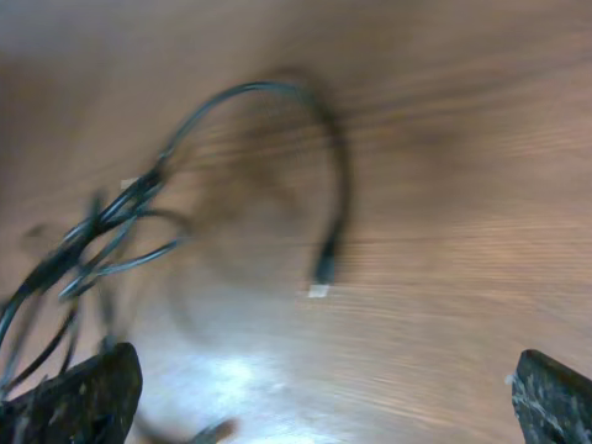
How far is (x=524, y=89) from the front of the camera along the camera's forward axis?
199mm

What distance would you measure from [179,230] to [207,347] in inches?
4.30

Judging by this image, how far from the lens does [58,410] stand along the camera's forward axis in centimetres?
7.1

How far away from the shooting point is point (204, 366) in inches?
14.01

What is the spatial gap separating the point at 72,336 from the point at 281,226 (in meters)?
0.36

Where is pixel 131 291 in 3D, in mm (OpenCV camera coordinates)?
(-169, 72, 431)

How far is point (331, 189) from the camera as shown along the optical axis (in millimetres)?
275

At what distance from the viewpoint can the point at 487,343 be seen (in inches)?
8.24

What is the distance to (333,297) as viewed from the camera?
10.74 inches

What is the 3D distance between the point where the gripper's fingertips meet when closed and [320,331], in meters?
0.19

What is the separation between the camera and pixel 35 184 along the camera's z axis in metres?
0.59

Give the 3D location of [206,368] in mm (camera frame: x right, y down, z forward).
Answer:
(-77, 127, 355)

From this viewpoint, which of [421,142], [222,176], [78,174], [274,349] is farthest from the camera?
[78,174]

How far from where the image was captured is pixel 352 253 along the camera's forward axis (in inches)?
10.40

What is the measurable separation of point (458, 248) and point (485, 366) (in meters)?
0.07

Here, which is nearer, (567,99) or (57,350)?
(567,99)

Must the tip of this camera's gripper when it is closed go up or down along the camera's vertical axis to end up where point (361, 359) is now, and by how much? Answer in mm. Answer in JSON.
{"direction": "down", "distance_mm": 55}

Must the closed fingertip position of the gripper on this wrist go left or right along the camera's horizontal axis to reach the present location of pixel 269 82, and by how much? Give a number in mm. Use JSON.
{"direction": "left", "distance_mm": 28}

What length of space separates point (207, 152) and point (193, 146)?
2.3cm

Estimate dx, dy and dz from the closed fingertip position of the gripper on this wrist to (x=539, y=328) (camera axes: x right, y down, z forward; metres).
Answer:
(0.116, 0.020, 0.099)

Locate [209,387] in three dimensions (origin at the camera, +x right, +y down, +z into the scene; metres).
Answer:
(-0.074, 0.143, 0.352)

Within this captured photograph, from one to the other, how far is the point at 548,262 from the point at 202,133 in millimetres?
289

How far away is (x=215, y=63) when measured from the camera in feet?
1.17

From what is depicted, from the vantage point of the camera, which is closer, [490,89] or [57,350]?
[490,89]

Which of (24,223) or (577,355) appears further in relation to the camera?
(24,223)

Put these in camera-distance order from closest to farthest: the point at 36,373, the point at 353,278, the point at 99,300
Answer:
1. the point at 353,278
2. the point at 99,300
3. the point at 36,373

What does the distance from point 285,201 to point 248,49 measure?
0.13 metres
